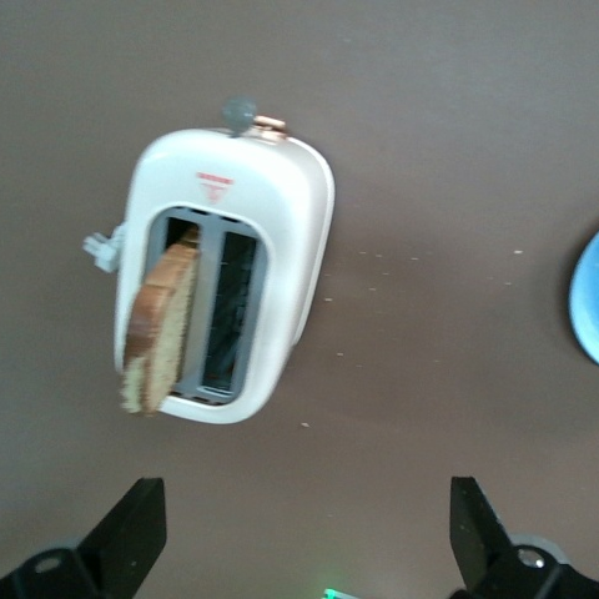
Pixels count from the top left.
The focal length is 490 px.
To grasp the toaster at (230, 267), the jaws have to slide left.
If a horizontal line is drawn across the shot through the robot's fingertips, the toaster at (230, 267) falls above it.
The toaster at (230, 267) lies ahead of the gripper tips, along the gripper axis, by 20.1 cm.
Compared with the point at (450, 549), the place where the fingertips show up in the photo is higher.
